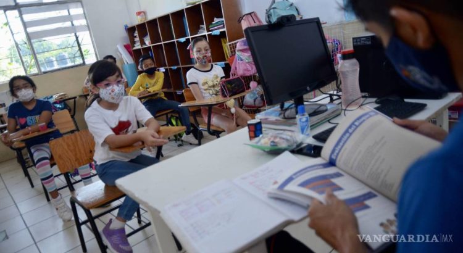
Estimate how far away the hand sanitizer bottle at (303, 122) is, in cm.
119.5
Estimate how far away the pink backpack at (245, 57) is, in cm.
324.4
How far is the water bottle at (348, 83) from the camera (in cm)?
152.2
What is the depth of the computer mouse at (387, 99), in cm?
148.6
